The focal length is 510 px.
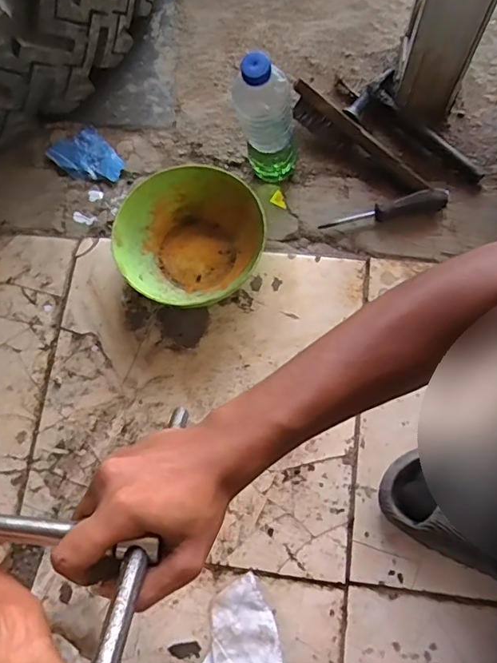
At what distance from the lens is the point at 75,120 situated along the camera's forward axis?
2.532 ft

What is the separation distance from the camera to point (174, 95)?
0.787 meters

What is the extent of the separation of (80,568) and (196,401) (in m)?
0.364

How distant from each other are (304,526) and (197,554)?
326 millimetres

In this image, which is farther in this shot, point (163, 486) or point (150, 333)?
point (150, 333)

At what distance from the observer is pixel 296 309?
0.678m

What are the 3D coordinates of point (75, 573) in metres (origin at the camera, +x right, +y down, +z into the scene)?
(-0.100, 0.139, 0.295)

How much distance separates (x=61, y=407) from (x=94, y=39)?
0.505 m

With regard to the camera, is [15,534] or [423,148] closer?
[15,534]

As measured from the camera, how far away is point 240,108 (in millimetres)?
564

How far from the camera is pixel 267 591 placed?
597 millimetres

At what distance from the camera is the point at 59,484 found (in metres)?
0.647

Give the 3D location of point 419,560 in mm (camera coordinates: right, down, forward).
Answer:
(194, 260, 584)

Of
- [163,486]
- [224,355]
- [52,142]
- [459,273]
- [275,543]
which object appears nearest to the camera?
[163,486]

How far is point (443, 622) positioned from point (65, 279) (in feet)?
2.085

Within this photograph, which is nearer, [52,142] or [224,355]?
[224,355]

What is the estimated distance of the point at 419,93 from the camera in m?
0.680

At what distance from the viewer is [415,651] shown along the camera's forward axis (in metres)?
0.564

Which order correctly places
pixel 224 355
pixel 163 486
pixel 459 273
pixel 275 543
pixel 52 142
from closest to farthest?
pixel 163 486, pixel 459 273, pixel 275 543, pixel 224 355, pixel 52 142

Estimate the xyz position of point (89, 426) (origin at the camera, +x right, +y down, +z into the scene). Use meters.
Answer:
(-0.207, 0.123, 0.660)

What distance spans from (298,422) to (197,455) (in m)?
0.072

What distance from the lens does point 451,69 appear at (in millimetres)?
639

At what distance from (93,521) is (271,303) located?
43.1cm
